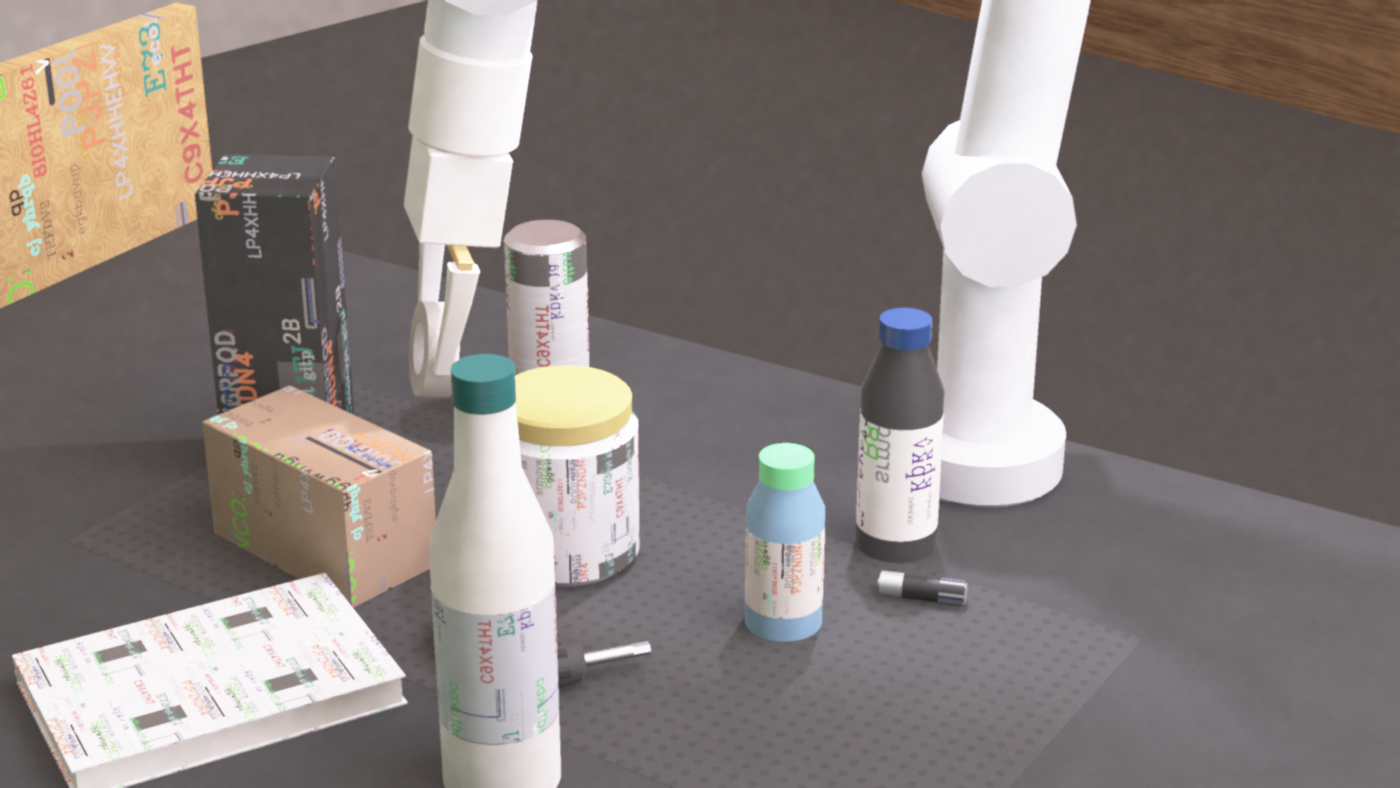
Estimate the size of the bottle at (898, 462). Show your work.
True size ≈ 15.5 cm
Edges: (894, 562), (906, 308)
Size in pixels = √((906 - 894)² + (562 - 308)²) = 254 px
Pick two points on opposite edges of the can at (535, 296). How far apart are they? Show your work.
True size ≈ 5.2 cm
Edges: (506, 298), (586, 295)
Size in pixels = √((586 - 506)² + (298 - 295)²) = 80 px
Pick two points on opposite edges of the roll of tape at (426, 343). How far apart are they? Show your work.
True size ≈ 5.9 cm
Edges: (423, 301), (431, 396)
Size in pixels = √((431 - 423)² + (396 - 301)²) = 95 px
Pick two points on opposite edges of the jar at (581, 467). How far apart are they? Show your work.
True size ≈ 12.8 cm
Edges: (572, 366), (592, 582)
Size in pixels = √((592 - 572)² + (582 - 366)²) = 217 px
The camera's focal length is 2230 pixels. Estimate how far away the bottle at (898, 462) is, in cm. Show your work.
Depth = focal length · true size / size in pixels = 2230 · 15.5 / 254 = 136.1 cm
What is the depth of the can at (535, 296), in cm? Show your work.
Depth = focal length · true size / size in pixels = 2230 · 5.2 / 80 = 144.9 cm
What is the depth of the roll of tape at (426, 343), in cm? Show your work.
Depth = focal length · true size / size in pixels = 2230 · 5.9 / 95 = 138.5 cm
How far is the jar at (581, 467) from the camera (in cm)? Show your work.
Depth = focal length · true size / size in pixels = 2230 · 12.8 / 217 = 131.5 cm
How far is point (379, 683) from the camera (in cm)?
118.1
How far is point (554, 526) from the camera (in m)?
1.28
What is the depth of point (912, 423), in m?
1.29
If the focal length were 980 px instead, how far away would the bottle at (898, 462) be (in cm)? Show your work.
Depth = focal length · true size / size in pixels = 980 · 15.5 / 254 = 59.8 cm
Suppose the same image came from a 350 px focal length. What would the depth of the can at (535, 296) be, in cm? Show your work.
Depth = focal length · true size / size in pixels = 350 · 5.2 / 80 = 22.8 cm
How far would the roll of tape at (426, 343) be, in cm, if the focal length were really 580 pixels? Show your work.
Depth = focal length · true size / size in pixels = 580 · 5.9 / 95 = 36.0 cm
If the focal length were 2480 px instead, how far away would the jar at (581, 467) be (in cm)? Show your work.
Depth = focal length · true size / size in pixels = 2480 · 12.8 / 217 = 146.3 cm
